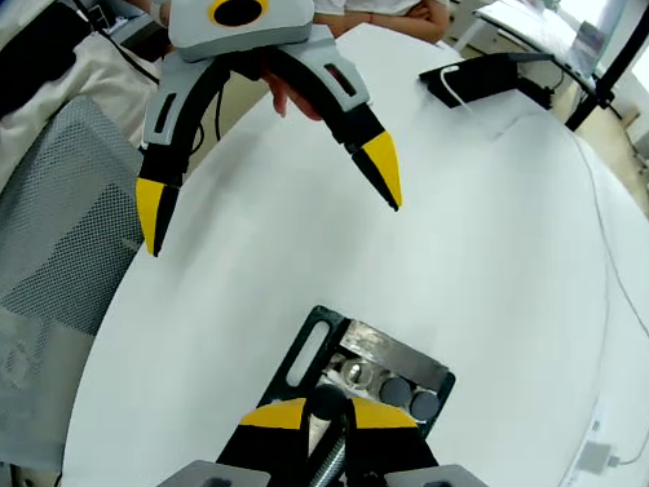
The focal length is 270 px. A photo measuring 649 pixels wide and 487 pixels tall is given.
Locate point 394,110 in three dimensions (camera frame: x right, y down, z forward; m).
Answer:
(0.087, -0.168, 0.306)

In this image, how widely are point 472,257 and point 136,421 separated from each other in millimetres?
361

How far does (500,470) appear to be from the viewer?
0.157 meters

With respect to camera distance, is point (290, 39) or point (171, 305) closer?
point (290, 39)

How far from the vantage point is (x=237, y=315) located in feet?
0.700

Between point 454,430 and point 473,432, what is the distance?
0.023 m

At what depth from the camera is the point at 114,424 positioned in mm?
166

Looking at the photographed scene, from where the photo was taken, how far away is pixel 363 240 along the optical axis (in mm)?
240

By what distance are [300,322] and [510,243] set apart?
0.751 ft

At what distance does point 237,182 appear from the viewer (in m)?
0.261

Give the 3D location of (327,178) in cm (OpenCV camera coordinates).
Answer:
(0.3, -6.3, 26.3)

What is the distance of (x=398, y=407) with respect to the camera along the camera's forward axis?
0.460 feet

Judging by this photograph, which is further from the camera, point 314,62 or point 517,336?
point 517,336

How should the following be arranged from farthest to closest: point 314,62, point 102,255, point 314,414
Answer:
point 102,255 → point 314,62 → point 314,414

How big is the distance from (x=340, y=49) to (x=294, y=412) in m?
0.471

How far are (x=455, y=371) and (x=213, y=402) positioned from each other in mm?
208

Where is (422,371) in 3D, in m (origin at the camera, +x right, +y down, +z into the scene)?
(0.066, 0.084, 0.160)

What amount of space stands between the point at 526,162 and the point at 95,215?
525 mm

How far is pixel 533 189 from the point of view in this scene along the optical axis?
0.899 ft

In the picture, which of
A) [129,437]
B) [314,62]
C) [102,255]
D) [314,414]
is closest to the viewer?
[314,414]

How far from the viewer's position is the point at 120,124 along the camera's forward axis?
0.200 metres

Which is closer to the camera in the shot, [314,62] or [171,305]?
[314,62]

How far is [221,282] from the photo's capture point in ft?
0.733
